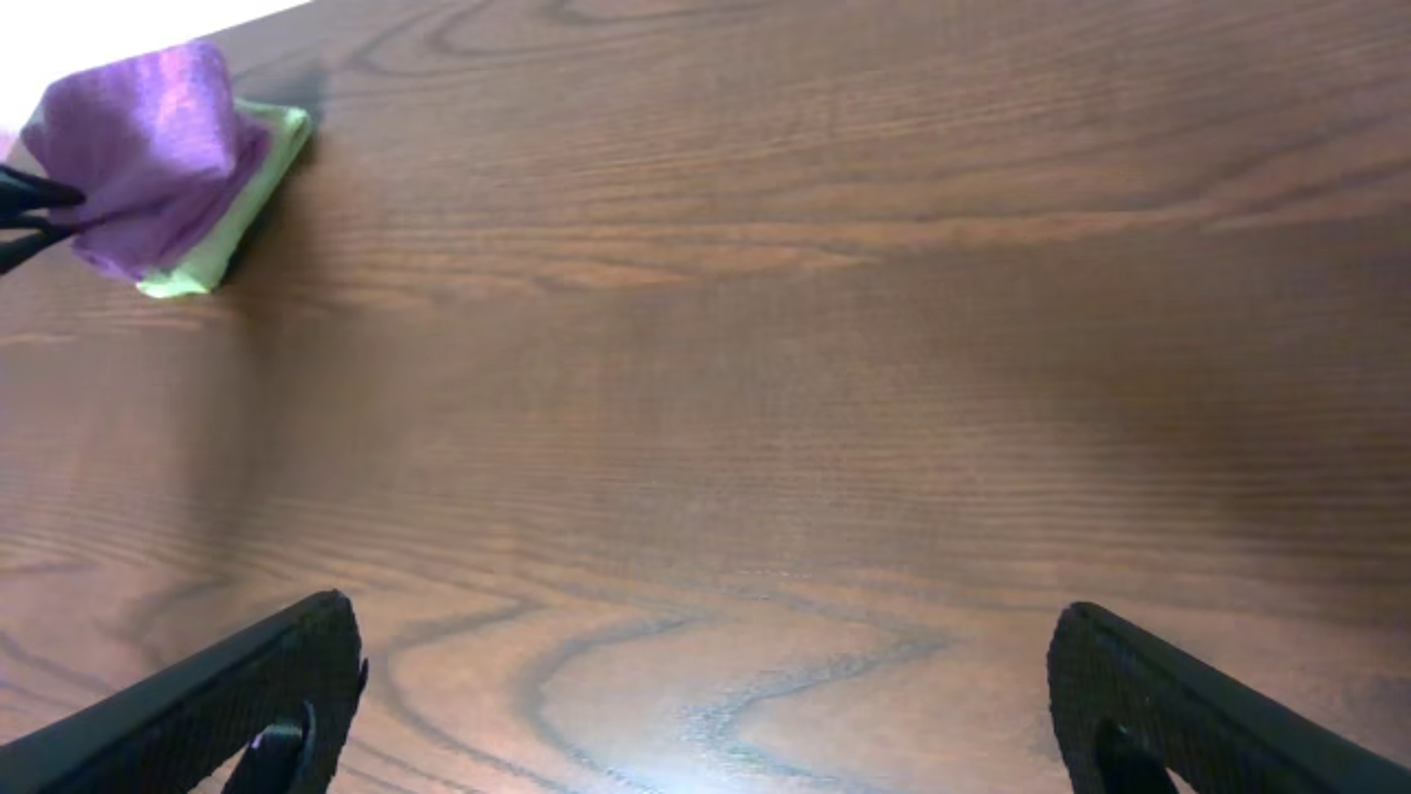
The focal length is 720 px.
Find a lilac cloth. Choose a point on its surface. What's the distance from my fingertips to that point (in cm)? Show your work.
Where the fingertips would meet: pixel (697, 656), depth ≈ 9.5 cm
Lilac cloth: pixel (139, 135), depth ≈ 52.0 cm
Forward = object depth − fingertip depth = 52.0 − 9.5 = 42.5 cm
Right of the fingertips ≈ -41.0 cm
Down from the fingertips ≈ -22.4 cm
Straight-line distance = √(forward² + right² + down²) = √(42.5² + (-41.0)² + (-22.4)²) = 63.2 cm
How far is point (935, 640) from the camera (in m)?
0.290
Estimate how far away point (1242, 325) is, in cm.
29.1
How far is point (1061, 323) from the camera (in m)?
0.317
